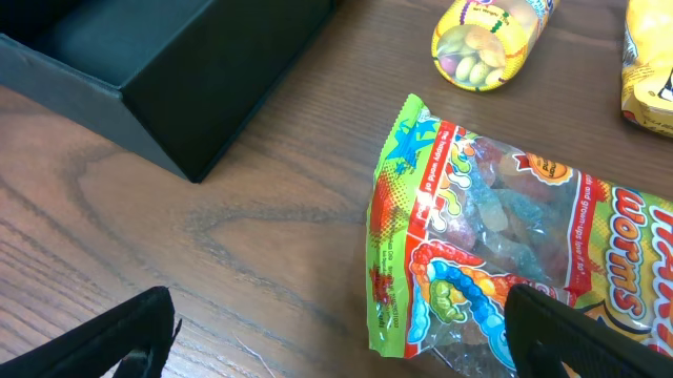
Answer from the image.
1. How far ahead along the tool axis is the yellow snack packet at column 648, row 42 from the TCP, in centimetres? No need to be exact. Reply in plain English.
Along where the gripper points, the separation between its tips and the yellow snack packet at column 648, row 42 is 16cm.
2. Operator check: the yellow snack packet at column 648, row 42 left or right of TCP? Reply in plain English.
The yellow snack packet at column 648, row 42 is positioned to the gripper's right.
